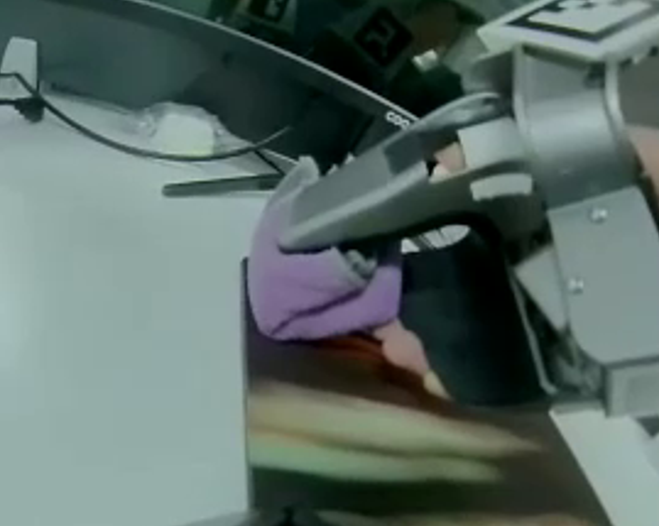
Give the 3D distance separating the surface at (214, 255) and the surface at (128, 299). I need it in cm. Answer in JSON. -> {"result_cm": 7.0}
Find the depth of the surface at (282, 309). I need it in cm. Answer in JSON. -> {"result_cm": 16.6}
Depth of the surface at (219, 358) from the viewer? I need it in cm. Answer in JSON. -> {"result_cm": 15.0}
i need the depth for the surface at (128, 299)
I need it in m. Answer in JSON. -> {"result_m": 0.153}
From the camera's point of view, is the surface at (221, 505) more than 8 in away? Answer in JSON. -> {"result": false}
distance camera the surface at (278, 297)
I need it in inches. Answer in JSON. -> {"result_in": 6.6}
